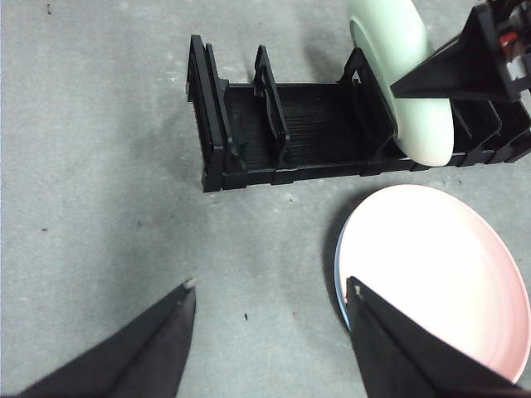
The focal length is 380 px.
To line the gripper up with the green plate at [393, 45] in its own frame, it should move 88 millimeters right and 80 millimeters up.
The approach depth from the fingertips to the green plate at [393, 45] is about 195 millimeters.
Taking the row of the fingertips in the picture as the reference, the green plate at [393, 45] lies above it.
